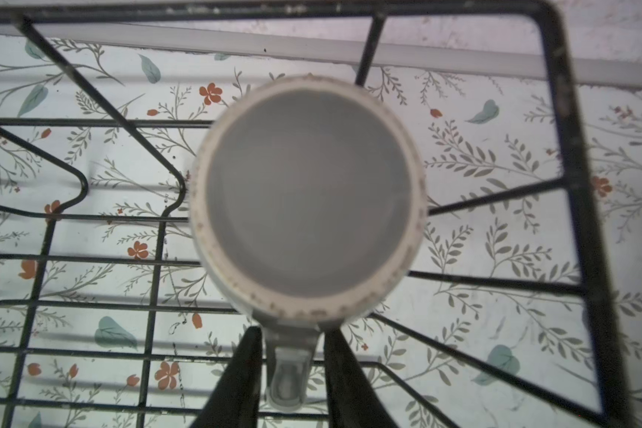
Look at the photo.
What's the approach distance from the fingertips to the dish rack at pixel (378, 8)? About 2.5cm, forward only.
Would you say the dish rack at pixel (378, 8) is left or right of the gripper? My answer: right.
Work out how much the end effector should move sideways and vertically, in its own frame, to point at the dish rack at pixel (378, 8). Go 2.4cm right and 10.2cm up.
